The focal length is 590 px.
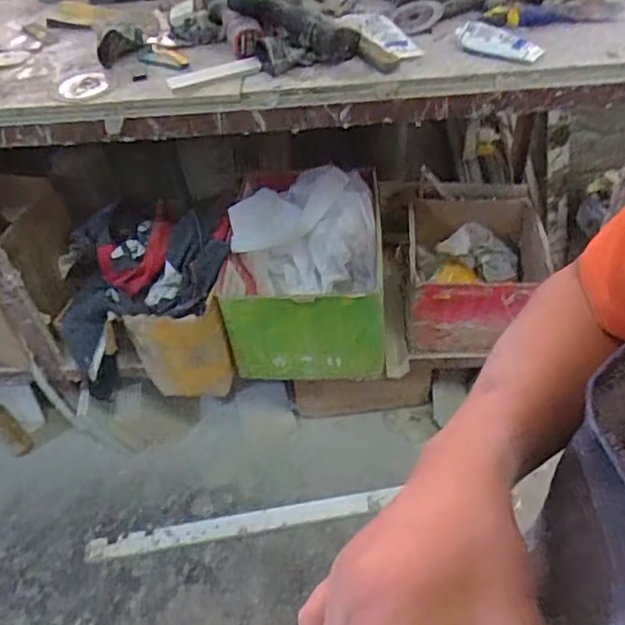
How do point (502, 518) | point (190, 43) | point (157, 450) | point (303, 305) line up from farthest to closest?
point (157, 450), point (303, 305), point (190, 43), point (502, 518)

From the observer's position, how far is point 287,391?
1638 millimetres

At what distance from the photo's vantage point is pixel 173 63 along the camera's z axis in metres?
0.977

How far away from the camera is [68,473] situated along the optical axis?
64.67 inches

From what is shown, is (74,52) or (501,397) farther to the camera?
(74,52)

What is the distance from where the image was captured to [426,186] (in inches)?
64.72

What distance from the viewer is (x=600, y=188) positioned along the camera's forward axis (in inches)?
70.27

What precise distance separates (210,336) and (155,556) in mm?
585

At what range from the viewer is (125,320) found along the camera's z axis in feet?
4.000

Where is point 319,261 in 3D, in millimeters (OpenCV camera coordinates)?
(16, -113, 1308)

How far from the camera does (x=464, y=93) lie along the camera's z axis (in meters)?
0.870

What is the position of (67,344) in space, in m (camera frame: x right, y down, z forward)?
(-0.587, 0.077, 1.404)

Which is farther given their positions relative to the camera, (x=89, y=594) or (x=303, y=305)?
(x=89, y=594)

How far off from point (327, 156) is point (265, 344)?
923 millimetres

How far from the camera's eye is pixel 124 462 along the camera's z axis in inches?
65.11

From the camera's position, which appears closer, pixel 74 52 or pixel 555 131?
pixel 74 52

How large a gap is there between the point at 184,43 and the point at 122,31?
0.115 m

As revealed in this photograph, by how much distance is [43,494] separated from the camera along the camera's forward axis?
5.288 feet

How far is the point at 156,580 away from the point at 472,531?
1312mm

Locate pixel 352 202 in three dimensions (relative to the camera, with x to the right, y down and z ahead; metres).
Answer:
(0.088, -0.243, 1.301)

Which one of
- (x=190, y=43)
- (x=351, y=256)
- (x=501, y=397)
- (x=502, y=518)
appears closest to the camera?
(x=502, y=518)

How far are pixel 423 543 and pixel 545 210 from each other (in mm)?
1855

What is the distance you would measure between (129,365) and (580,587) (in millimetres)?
1274
